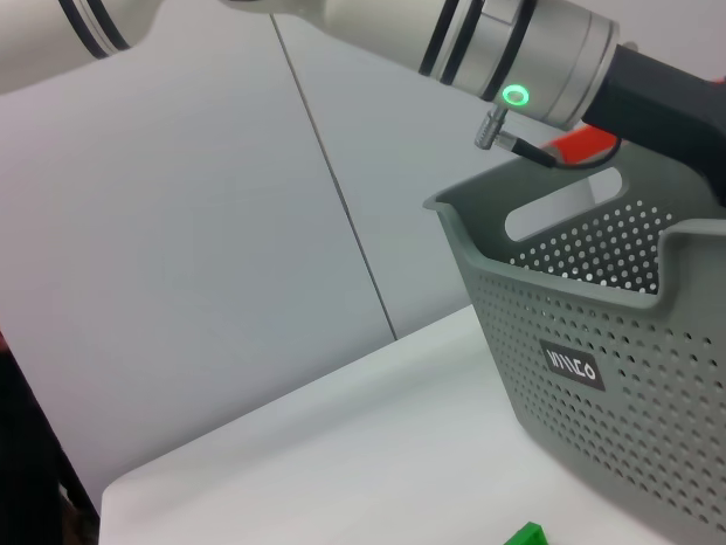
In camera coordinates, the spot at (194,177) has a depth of 796 mm.
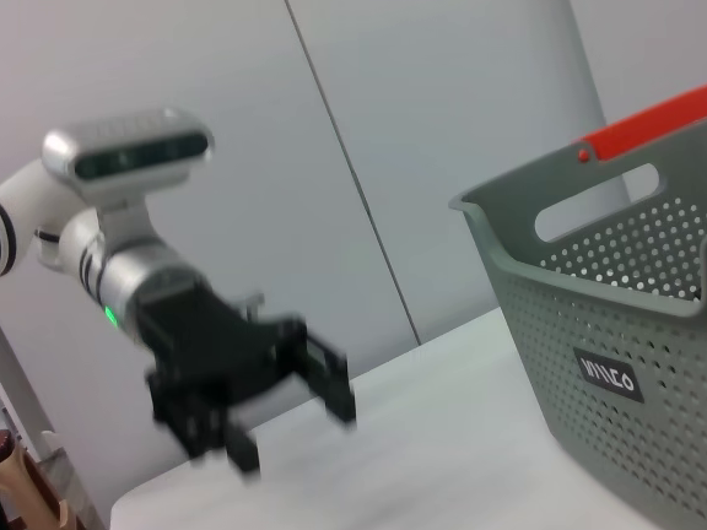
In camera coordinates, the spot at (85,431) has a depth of 807 mm.
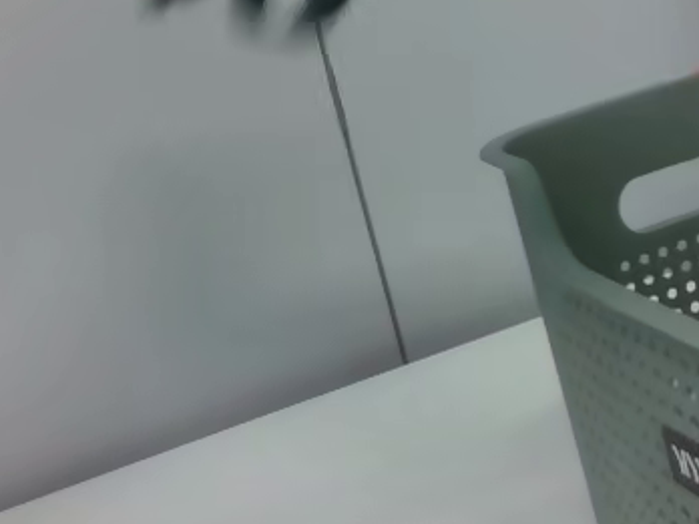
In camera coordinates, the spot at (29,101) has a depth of 778 mm.
